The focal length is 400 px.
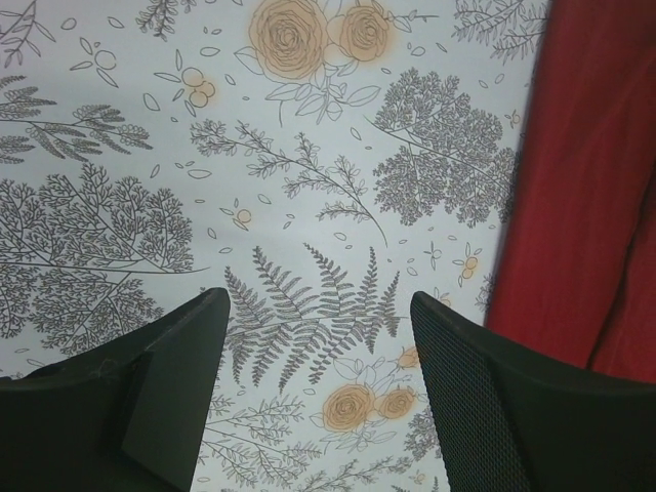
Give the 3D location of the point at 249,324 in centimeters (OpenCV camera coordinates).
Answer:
(-4.2, 4.4, 23.8)

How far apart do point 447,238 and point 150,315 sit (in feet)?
0.618

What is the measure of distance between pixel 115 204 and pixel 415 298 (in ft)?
0.485

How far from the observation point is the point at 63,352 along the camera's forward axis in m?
0.207

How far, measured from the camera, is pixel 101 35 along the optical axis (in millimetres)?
171

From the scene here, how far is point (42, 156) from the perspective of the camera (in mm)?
178

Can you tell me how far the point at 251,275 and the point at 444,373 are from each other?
142 millimetres

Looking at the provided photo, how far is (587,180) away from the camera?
0.916 ft

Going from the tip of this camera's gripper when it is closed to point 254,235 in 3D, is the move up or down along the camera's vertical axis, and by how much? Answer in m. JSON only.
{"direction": "up", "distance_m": 0.026}

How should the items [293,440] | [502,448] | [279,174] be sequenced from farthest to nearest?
1. [293,440]
2. [279,174]
3. [502,448]

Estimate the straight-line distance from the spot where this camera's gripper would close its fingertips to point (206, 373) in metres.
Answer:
0.047

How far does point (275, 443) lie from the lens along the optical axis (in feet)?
0.896

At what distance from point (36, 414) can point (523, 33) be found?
28.7 centimetres

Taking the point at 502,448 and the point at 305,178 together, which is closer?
the point at 502,448

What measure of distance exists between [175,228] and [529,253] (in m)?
0.241

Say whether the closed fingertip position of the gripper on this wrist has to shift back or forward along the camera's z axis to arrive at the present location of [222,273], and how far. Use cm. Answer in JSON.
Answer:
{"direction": "forward", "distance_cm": 7.4}

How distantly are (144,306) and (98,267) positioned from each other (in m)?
0.031

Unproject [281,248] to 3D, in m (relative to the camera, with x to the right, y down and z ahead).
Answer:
(-0.022, -0.001, 0.230)

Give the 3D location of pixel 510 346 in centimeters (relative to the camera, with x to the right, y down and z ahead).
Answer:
(4.4, 2.2, 9.2)

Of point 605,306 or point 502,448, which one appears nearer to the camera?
point 502,448

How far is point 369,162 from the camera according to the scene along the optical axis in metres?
0.231

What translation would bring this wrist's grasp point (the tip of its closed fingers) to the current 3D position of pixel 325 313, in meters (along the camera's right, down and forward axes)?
(0.005, 0.022, 0.104)

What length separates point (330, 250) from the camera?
24.1 cm

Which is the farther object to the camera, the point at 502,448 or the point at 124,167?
the point at 124,167

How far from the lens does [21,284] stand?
7.51 inches

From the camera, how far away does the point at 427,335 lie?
4.86 inches

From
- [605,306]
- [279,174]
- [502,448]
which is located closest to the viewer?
[502,448]
